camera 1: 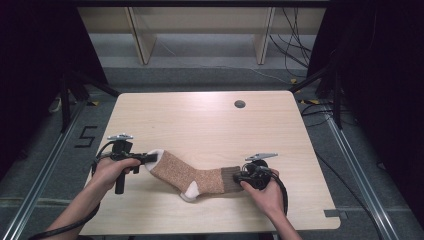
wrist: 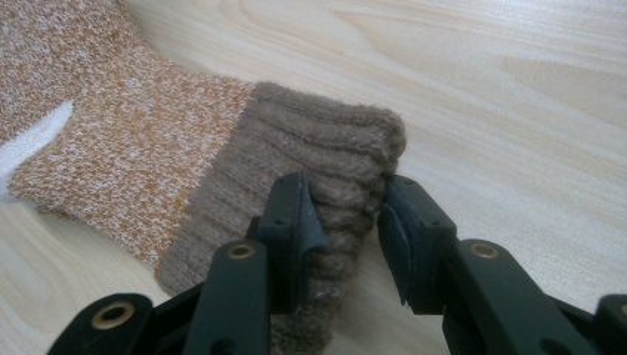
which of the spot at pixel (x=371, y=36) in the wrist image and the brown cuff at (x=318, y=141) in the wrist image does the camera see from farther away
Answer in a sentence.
From the camera's viewpoint, the farther of the spot at pixel (x=371, y=36) in the wrist image and the brown cuff at (x=318, y=141) in the wrist image is the spot at pixel (x=371, y=36) in the wrist image.

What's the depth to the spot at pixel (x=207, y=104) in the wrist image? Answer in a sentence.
Measured from the camera, the spot at pixel (x=207, y=104) in the wrist image is 15.2 cm away.

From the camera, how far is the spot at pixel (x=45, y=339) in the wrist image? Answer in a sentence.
Looking through the camera, the spot at pixel (x=45, y=339) in the wrist image is about 15.0 cm away.

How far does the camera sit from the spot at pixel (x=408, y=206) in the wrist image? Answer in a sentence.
In camera coordinates, the spot at pixel (x=408, y=206) in the wrist image has a depth of 7.8 cm.

